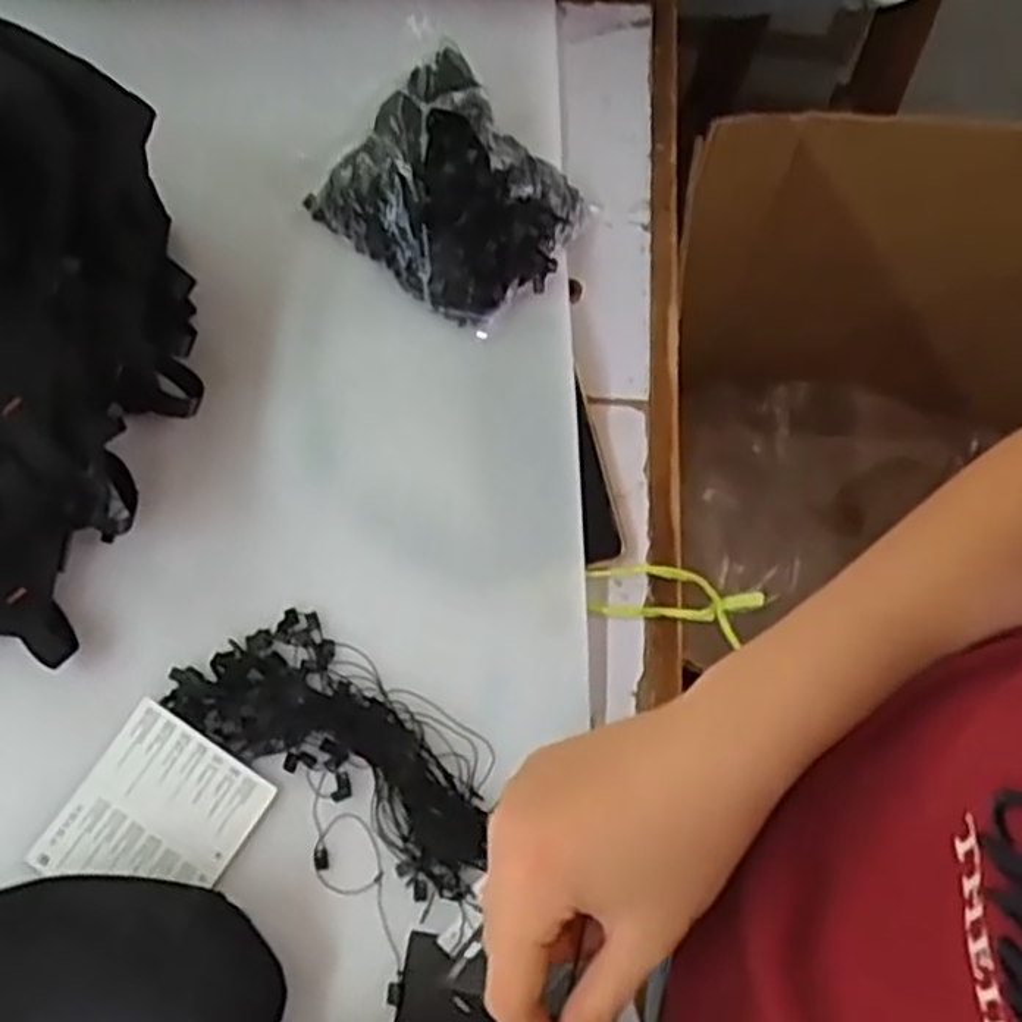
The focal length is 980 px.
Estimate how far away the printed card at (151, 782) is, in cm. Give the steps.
Edges: (162, 707), (42, 876)
Real size ≈ 10.9 cm
Apparent size = √((162 - 42)² + (876 - 707)²) = 207 px
Distance from the camera = focal length × real size / apparent size = 980 × 10.9 / 207 = 51.6 cm
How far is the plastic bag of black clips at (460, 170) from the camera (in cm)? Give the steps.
Edges: (374, 123), (555, 270)
Real size ≈ 14.6 cm
Apparent size = √((555 - 374)² + (270 - 123)²) = 233 px
Distance from the camera = focal length × real size / apparent size = 980 × 14.6 / 233 = 61.4 cm
